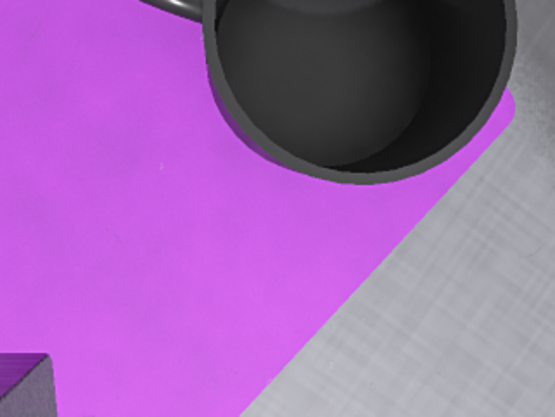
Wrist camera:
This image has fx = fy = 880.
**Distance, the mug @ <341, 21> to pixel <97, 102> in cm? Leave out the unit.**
8.7

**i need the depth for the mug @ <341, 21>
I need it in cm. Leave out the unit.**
29.7

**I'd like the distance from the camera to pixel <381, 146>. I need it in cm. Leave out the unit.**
30.1

